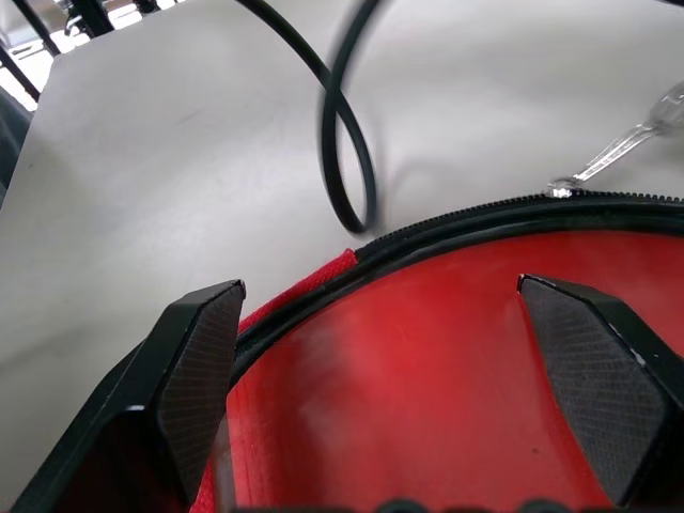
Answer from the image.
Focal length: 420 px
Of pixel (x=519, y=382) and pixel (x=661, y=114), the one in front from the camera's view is pixel (x=519, y=382).
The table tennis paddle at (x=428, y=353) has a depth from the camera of 103 millimetres.
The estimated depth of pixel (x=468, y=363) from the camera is 100 millimetres.
